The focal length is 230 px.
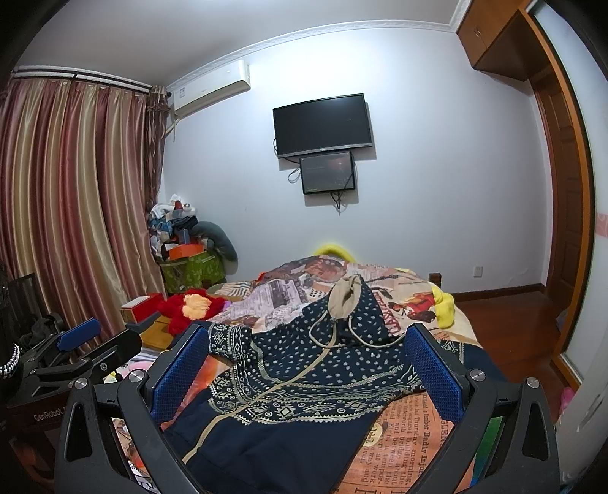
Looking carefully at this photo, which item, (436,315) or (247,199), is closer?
(436,315)

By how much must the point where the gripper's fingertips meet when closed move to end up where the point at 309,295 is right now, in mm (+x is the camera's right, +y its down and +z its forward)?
(11, 124, 799)

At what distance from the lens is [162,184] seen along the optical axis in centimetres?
210.8

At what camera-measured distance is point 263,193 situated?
6.199 feet

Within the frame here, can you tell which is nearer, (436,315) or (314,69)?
(436,315)

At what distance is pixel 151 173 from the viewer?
73.28 inches

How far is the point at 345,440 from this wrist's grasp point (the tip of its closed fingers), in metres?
0.21

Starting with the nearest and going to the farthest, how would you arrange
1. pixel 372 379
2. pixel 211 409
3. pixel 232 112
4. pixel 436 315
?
pixel 211 409 < pixel 372 379 < pixel 436 315 < pixel 232 112

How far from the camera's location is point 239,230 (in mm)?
2020

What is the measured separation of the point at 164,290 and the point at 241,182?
1.19 meters

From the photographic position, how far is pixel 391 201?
1650 millimetres

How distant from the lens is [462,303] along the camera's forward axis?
162.8 cm

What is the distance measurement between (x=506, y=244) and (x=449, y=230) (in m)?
0.61

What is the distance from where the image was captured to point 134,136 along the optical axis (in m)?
1.60

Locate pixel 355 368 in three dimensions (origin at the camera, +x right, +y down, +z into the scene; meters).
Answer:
(0.105, 0.241, 0.449)

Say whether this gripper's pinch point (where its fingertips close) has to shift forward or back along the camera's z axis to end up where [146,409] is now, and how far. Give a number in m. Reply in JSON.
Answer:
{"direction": "back", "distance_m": 0.082}

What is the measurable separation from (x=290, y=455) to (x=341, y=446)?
2.41 inches

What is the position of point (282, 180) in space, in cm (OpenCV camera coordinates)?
(-19.5, -61.0, 182.5)

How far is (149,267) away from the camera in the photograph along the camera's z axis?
1710 mm

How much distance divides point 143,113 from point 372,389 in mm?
2792

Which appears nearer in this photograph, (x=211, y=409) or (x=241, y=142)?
(x=211, y=409)

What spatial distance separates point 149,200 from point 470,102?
3.08m

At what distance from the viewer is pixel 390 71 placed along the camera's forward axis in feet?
4.47

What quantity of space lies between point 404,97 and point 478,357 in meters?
1.83

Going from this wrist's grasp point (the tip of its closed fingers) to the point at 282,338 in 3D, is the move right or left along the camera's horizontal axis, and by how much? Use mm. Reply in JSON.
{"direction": "left", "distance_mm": 72}

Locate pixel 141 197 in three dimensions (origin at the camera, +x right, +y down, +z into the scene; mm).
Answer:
(-1559, -546, 1760)

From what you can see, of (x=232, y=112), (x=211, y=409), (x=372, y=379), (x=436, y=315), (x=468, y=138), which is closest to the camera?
(x=211, y=409)
